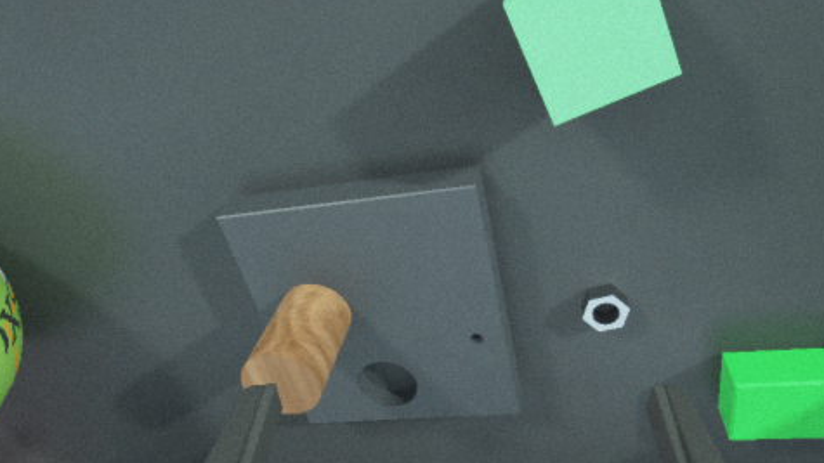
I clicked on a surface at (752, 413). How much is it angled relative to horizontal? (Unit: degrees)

0

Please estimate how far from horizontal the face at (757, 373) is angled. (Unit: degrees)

90

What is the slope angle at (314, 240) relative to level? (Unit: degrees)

0

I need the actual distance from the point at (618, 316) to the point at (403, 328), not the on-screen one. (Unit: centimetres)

6.8

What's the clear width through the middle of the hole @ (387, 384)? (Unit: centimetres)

2.1

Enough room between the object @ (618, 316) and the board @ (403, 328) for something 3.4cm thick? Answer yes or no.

no

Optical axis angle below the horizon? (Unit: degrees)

57

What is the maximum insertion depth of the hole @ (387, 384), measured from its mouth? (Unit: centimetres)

0.7

